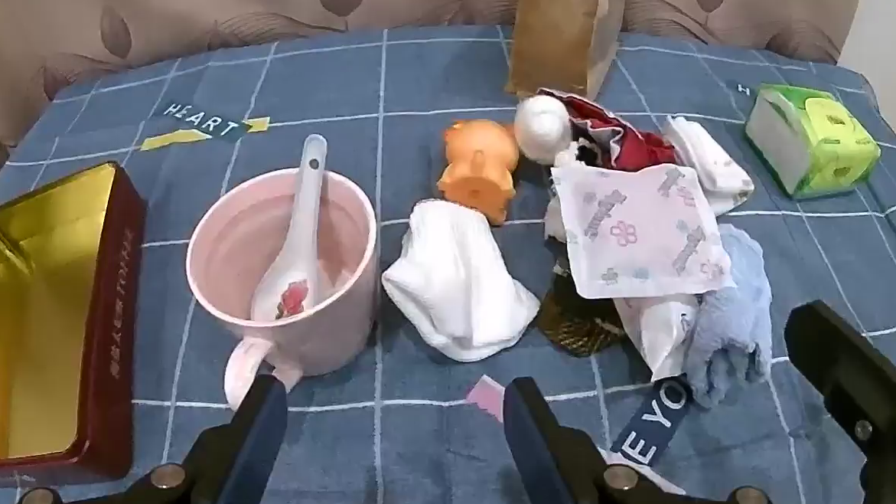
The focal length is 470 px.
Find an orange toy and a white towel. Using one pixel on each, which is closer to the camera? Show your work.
Orange toy: pixel (480, 148), depth ≈ 30.5 cm
White towel: pixel (450, 283), depth ≈ 23.4 cm
Depths: 23.4 < 30.5
Closer to the camera: white towel
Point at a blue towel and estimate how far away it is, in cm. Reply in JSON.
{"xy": [731, 342], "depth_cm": 18.3}
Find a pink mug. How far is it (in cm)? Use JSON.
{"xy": [238, 238], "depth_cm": 25.3}
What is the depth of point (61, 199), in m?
0.331
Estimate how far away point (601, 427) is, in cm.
22.6
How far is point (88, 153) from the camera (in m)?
0.415
